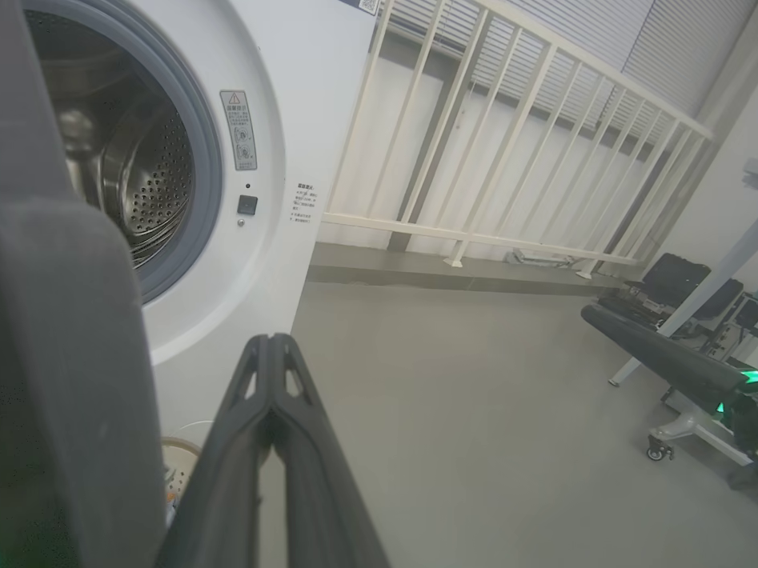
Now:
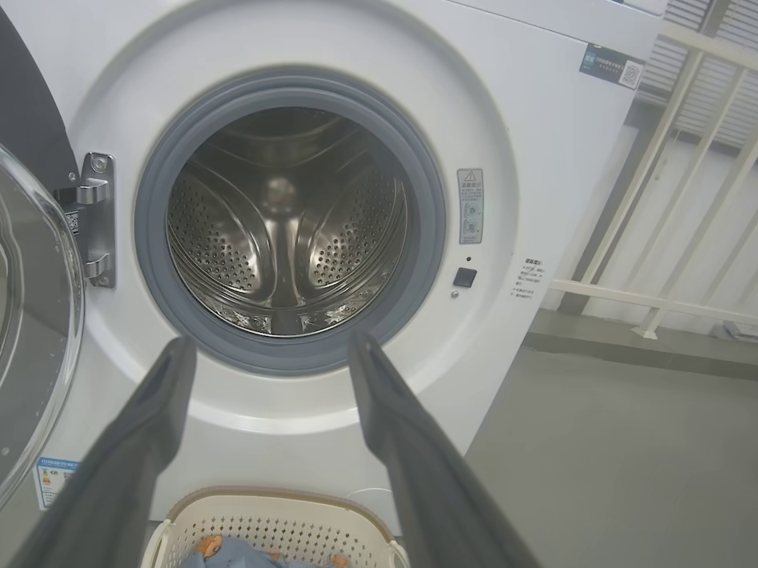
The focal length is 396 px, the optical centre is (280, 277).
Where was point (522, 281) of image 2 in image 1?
[298, 205]
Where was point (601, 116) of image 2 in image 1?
[348, 40]
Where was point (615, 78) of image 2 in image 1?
[355, 2]
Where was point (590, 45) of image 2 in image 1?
out of view
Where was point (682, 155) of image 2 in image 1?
[477, 106]
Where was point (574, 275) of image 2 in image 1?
[397, 216]
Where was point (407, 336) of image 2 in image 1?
[203, 267]
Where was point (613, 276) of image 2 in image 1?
[428, 215]
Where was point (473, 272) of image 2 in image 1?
[254, 199]
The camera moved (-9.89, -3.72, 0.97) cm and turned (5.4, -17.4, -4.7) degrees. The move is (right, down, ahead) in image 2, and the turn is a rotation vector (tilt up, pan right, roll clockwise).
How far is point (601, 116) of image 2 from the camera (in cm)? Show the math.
Match in image 1: (348, 40)
Lens distortion: too large to triangulate
Depth by eye ~ 35.0 cm
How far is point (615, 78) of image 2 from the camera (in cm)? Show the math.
Match in image 1: (355, 2)
Lens distortion: too large to triangulate
Depth by eye ~ 33.7 cm
